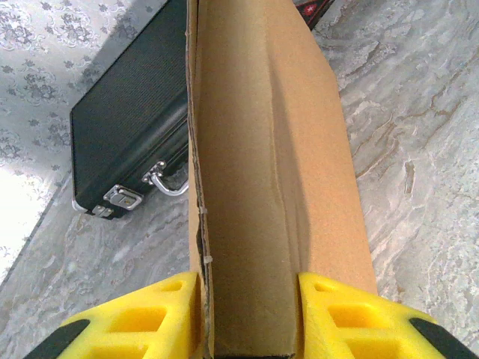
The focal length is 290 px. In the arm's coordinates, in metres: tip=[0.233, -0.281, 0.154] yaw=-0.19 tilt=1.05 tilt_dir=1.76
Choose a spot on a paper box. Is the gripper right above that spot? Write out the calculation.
Paper box: at (277, 149)
Spot straight below the gripper: (247, 290)
Error right in the image ≈ 0.014 m
Error up in the image ≈ 0.047 m
Image right, in the arm's axes = (cos(yaw), sin(yaw)) = (cos(-0.19), sin(-0.19)) = (0.982, -0.189)
Image up, in the arm's axes = (-sin(yaw), cos(yaw)) = (0.189, 0.982)
Move = error right × image right + error up × image up = 0.014 × (0.982, -0.189) + 0.047 × (0.189, 0.982) = (0.023, 0.044) m
New position = tip + move = (0.233, -0.281) + (0.023, 0.044) = (0.256, -0.237) m
Distance to move = √(0.023² + 0.044²) = 0.050 m
Lined up (within 0.02 m)? 0.050 ≥ 0.02, so no
